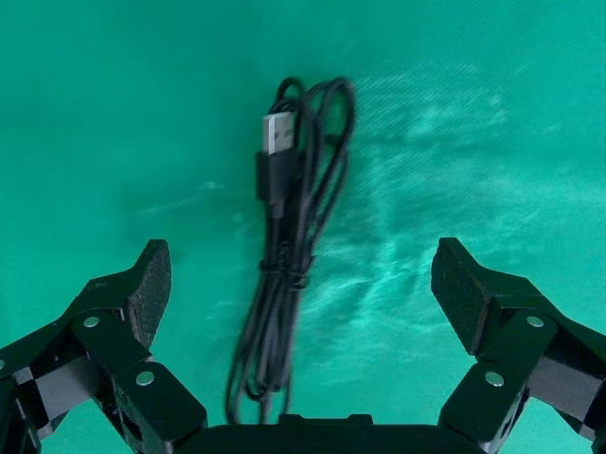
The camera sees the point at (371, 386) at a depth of 17.3 centimeters.
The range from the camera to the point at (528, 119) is 15.5 centimeters.
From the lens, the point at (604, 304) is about 18.2 centimeters away.
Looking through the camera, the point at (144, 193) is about 13.6 centimeters away.
